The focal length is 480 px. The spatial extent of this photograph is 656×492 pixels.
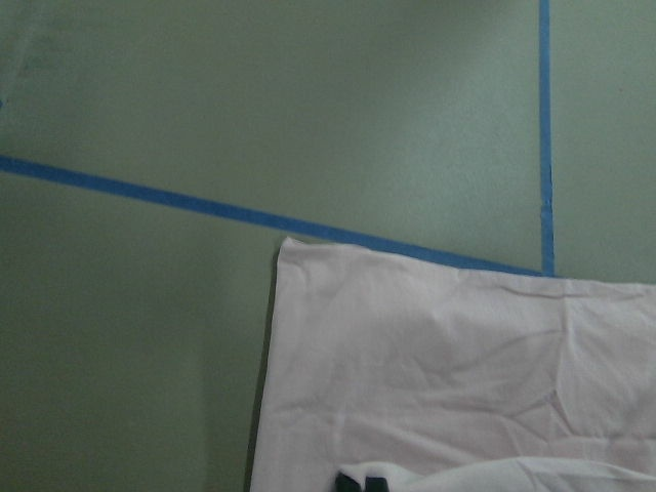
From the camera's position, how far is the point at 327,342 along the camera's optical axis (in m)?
0.304

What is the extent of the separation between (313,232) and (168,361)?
0.123m

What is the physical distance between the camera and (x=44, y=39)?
339mm

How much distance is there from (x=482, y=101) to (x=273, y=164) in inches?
7.10

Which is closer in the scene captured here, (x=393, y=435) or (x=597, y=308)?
(x=393, y=435)

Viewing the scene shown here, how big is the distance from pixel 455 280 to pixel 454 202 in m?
0.060

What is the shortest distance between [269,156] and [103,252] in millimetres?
127

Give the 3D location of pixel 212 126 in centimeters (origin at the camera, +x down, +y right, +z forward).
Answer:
(-8.7, -8.2, 34.0)

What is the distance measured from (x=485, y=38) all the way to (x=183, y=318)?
0.335 metres

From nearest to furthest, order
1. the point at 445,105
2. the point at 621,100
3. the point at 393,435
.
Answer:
the point at 393,435 < the point at 445,105 < the point at 621,100

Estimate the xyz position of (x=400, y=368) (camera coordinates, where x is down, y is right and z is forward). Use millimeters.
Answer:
(78, 46, 309)

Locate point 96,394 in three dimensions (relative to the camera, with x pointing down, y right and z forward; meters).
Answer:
(0.084, -0.135, 0.277)

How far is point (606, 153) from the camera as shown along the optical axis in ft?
1.287

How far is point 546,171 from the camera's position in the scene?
0.377 m

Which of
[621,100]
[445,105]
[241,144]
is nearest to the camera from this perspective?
[241,144]

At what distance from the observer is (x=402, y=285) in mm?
325

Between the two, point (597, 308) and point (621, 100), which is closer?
point (597, 308)

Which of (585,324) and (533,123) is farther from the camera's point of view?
(533,123)

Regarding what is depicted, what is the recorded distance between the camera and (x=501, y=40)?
410 millimetres

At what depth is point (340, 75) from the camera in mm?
371

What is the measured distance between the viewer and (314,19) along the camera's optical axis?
38.2cm

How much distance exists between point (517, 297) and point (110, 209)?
0.283 metres

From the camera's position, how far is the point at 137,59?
0.346 meters
